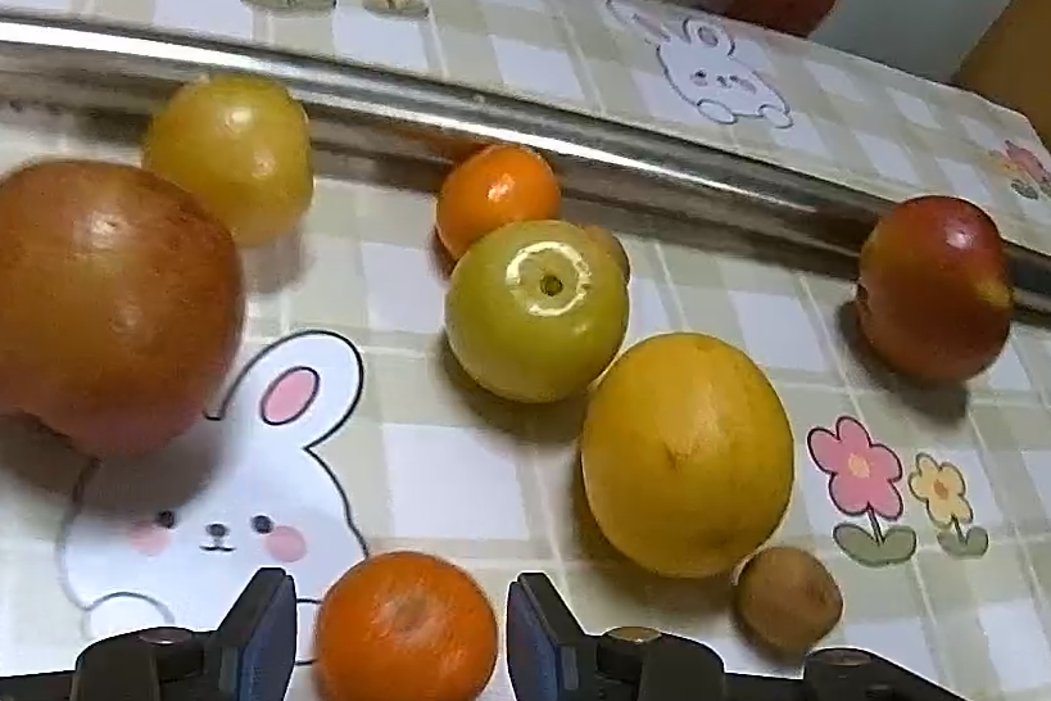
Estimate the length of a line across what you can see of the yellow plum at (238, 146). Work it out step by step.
True size ≈ 4.5 cm
Endpoints: (175, 93), (309, 207)
Apparent size = √((309 - 175)² + (207 - 93)²) = 176 px
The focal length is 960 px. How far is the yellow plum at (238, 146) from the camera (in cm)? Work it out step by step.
Depth = focal length × true size / apparent size = 960 × 4.5 / 176 = 24.5 cm
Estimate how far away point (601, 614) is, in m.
0.230
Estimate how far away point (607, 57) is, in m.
0.390
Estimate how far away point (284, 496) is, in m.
0.223
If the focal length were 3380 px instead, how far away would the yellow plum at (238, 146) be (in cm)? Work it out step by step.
Depth = focal length × true size / apparent size = 3380 × 4.5 / 176 = 86.4 cm
